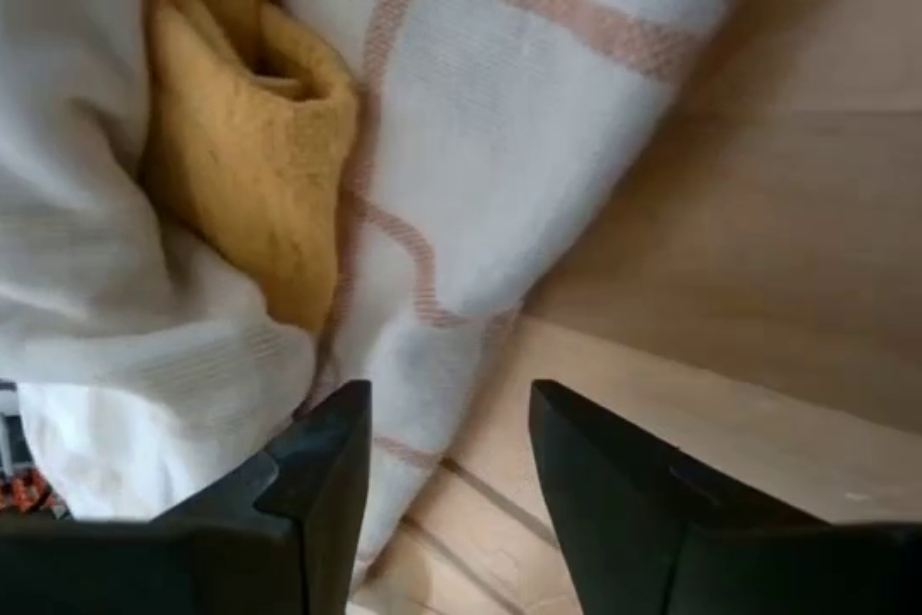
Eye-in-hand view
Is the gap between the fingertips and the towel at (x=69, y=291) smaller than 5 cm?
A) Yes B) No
B)
